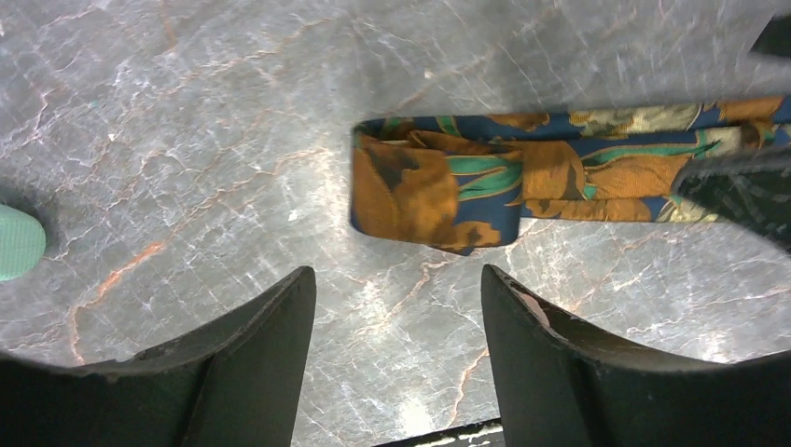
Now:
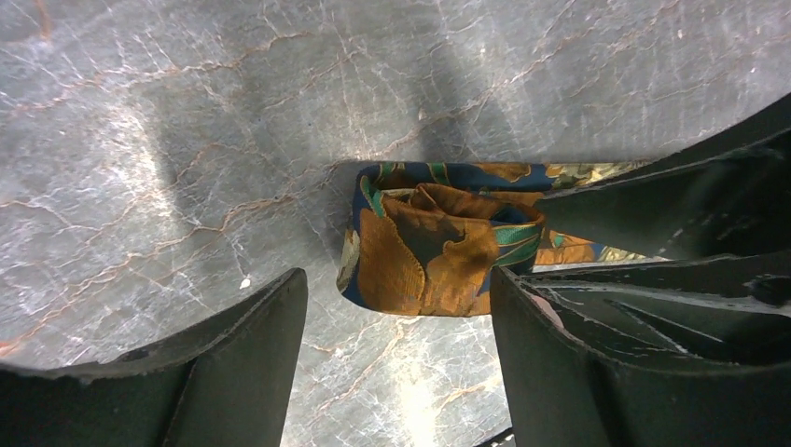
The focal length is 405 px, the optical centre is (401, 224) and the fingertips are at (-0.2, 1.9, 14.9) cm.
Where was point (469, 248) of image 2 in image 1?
[431, 178]
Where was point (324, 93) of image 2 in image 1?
[342, 64]
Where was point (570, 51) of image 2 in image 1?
out of view
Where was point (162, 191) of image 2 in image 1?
[235, 145]
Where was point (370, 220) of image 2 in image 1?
[358, 158]
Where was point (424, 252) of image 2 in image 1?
[389, 181]
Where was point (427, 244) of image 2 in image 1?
[389, 173]
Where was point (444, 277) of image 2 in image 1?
[412, 204]
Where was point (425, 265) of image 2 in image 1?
[392, 192]
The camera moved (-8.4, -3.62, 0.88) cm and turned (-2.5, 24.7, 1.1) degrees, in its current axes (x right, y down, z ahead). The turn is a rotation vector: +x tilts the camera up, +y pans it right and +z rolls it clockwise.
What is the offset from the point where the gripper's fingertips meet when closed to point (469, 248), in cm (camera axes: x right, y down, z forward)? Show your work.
In image 1: (431, 178)
Lens distortion: small
With the camera's turn undone = (431, 178) rotated by (2.5, -24.7, -1.1) degrees = (248, 157)
Shift in x = 248 - 469 = -221 px
Pixels from centre = 248 - 401 = -153 px
Depth = (focal length * move right - pixels from centre * move ahead) / shift = (405 * (-8.4) - (-153) * 0.88) / (-221) = (-3402 - (-134.64)) / (-221) = -3267.36 / (-221) = 14.8 cm
Right of the camera = (x - centre x) * depth / focal length = (469 - 401) * 14.8 / 405 = 2.5 cm
Down from the camera = (y - centre y) * depth / focal length = (248 - 224) * 14.8 / 405 = 0.9 cm
From the fingertips = (right, down, depth) - fingertips = (2.5, 0.9, 14.8) - (-0.2, 1.9, 14.9) = (2.7, -1.0, -0.1) cm
Between the fingers? maybe
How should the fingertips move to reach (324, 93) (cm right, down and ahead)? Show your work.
In image 1: (342, 64)
Lens distortion: small
With the camera's turn undone = (342, 64) rotated by (2.5, -24.7, -1.1) degrees = (130, 14)
Shift in x = 130 - 324 = -194 px
Pixels from centre = 130 - 401 = -271 px
Depth = (focal length * move right - pixels from centre * move ahead) / shift = (405 * (-8.4) - (-271) * 0.88) / (-194) = (-3402 - (-238.48)) / (-194) = -3163.52 / (-194) = 16.3 cm
Right of the camera = (x - centre x) * depth / focal length = (324 - 401) * 16.3 / 405 = -3.1 cm
Down from the camera = (y - centre y) * depth / focal length = (93 - 224) * 16.3 / 405 = -5.3 cm
From the fingertips = (right, down, depth) - fingertips = (-3.1, -5.3, 16.3) - (-0.2, 1.9, 14.9) = (-2.9, -7.2, 1.4) cm
Between the fingers? no
